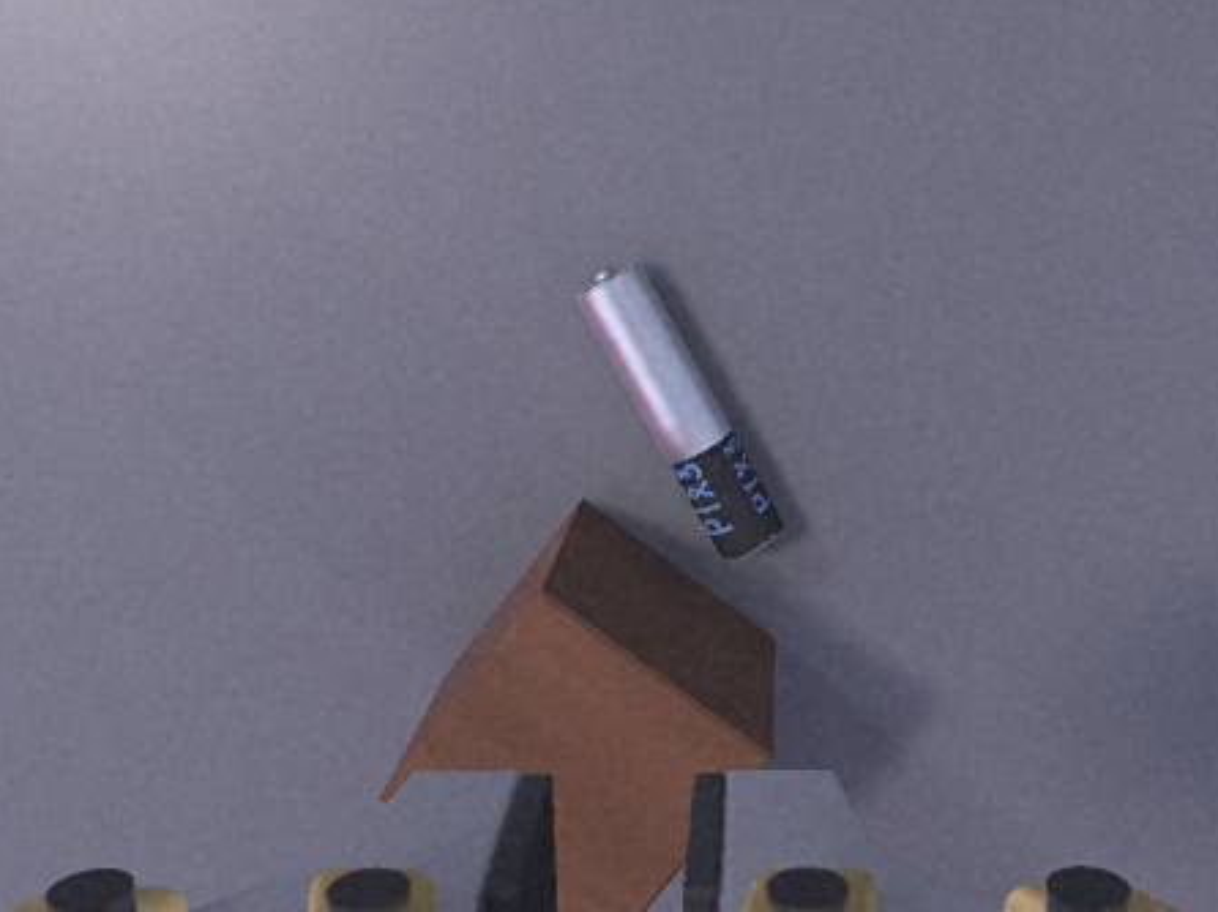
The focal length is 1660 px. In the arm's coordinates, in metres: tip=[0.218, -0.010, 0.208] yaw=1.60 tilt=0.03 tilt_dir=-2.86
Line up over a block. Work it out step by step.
Block: at (607, 705)
Going straight down, the gripper lands at: (707, 440)
Offset right in the image ≈ -0.011 m
Offset up in the image ≈ -0.026 m
Image right, in the arm's axes = (cos(yaw), sin(yaw)) = (cos(1.60), sin(1.60)) = (-0.029, 1.000)
Image up, in the arm's axes = (-sin(yaw), cos(yaw)) = (-1.000, -0.029)
Move = offset right × image right + offset up × image up = -0.011 × (-0.029, 1.000) + (-0.026) × (-1.000, -0.029) = (0.026, -0.010) m
Goal = tip + move = (0.218, -0.010) + (0.026, -0.010) = (0.244, -0.020) m
Length of the move = √(0.026² + (-0.010)²) = 0.028 m
Lined up to begin with (within 0.02 m)? 0.028 ≥ 0.02, so no
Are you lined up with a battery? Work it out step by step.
Battery: at (681, 410)
Going straight down, the gripper lands at: (707, 440)
Offset right in the image ≈ -0.004 m
Offset up in the image ≈ 0.004 m
Image right, in the arm's axes = (cos(yaw), sin(yaw)) = (cos(1.60), sin(1.60)) = (-0.029, 1.000)
Image up, in the arm's axes = (-sin(yaw), cos(yaw)) = (-1.000, -0.029)
Move = offset right × image right + offset up × image up = -0.004 × (-0.029, 1.000) + 0.004 × (-1.000, -0.029) = (-0.004, -0.004) m
Goal = tip + move = (0.218, -0.010) + (-0.004, -0.004) = (0.214, -0.014) m
Length of the move = √((-0.004)² + (-0.004)²) = 0.006 m
Lined up (within 0.02 m)? 0.006 < 0.02, so yes
